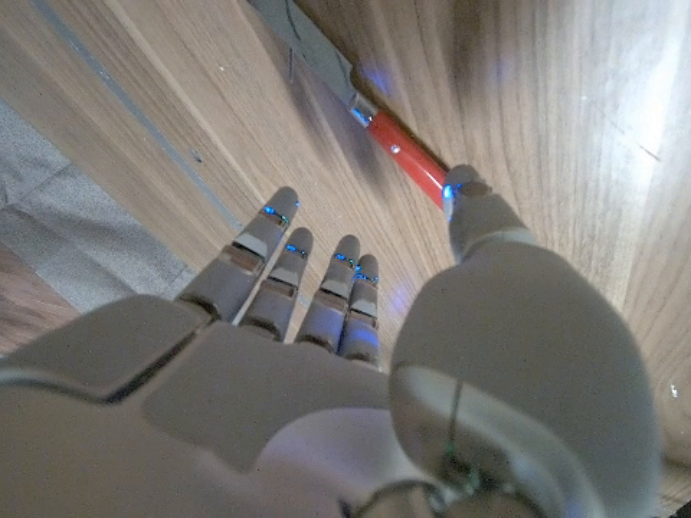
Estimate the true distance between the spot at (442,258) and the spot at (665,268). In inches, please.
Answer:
I'd say 5.2 inches.
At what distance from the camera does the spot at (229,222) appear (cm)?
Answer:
Around 38.2 centimetres.
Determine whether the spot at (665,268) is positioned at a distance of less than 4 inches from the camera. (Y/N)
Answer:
N
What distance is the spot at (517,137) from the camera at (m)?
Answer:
About 0.154 metres.
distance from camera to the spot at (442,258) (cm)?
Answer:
24.8 centimetres from the camera.
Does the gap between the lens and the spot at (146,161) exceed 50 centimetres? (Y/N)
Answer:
N
